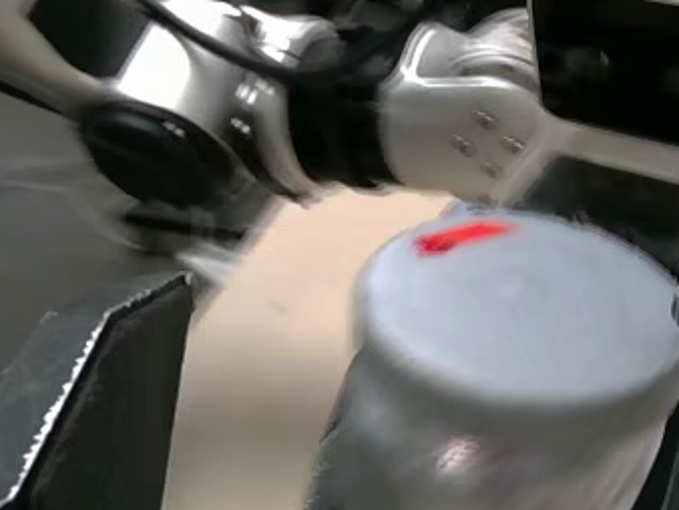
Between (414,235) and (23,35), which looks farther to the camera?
(23,35)

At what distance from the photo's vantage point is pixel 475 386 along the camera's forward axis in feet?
0.311

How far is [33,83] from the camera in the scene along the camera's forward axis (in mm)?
284

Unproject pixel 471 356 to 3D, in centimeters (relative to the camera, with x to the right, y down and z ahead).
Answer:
(1.6, 1.2, 9.8)

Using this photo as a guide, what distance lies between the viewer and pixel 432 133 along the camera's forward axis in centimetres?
25.8

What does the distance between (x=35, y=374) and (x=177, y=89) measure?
223 millimetres

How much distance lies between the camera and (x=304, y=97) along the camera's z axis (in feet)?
0.902

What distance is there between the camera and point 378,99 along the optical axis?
26.3cm

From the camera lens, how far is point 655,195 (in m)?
0.161

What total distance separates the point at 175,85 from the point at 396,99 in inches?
3.14

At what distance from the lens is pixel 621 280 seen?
0.388 feet

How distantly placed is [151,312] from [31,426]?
25 millimetres

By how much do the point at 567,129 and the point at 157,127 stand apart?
0.159 m

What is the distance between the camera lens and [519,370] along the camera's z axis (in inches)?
3.78

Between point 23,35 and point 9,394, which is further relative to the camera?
point 23,35

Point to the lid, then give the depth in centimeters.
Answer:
(521, 312), 10.6 centimeters

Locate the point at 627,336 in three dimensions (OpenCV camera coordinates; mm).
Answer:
(38, 11, 103)

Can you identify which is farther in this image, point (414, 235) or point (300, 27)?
point (300, 27)
